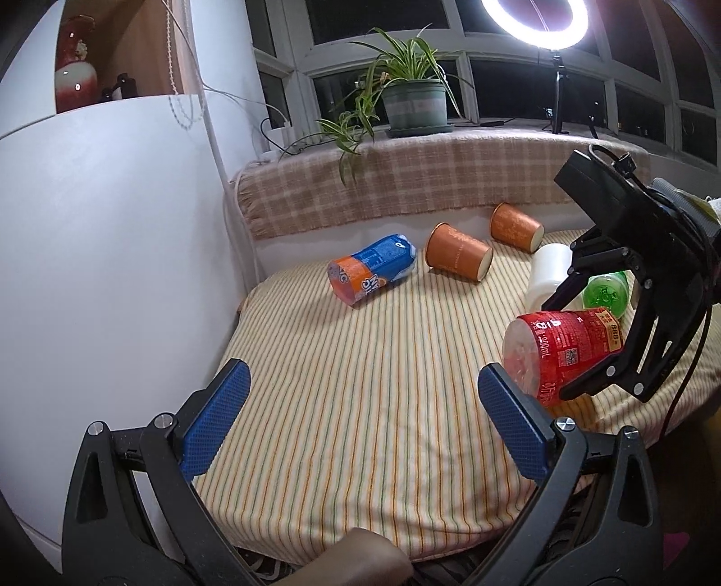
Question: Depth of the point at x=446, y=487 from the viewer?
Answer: 16.6cm

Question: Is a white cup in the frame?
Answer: yes

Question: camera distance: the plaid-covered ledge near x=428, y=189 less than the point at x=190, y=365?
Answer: no

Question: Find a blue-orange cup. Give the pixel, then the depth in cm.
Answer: x=371, y=267, 36.5cm

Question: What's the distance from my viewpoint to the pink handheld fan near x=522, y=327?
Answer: not in this picture

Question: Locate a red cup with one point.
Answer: x=563, y=347

